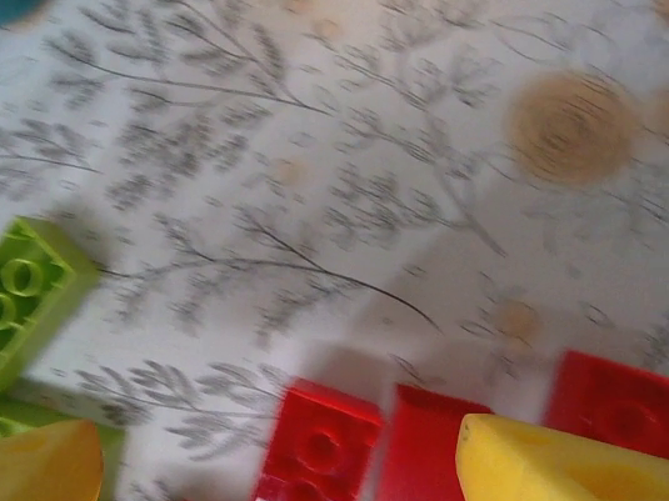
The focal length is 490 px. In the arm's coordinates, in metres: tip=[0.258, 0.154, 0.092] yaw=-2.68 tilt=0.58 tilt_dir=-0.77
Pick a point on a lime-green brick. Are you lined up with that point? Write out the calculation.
Lime-green brick: at (35, 279)
Where the gripper would land: (318, 392)
Offset right in the image: about -0.101 m
Offset up in the image: about 0.038 m
Image right, in the arm's axes = (cos(yaw), sin(yaw)) = (cos(-2.68), sin(-2.68)) = (-0.895, -0.445)
Image up, in the arm's axes = (-sin(yaw), cos(yaw)) = (0.445, -0.895)
Move = offset right * image right + offset up * image up = -0.101 * (-0.895, -0.445) + 0.038 * (0.445, -0.895) = (0.107, 0.011) m
New position = tip + move = (0.258, 0.154) + (0.107, 0.011) = (0.365, 0.165) m
Length of the move = sqrt(0.107^2 + 0.011^2) = 0.108 m
Lined up (within 0.02 m)? 0.108 >= 0.02, so no
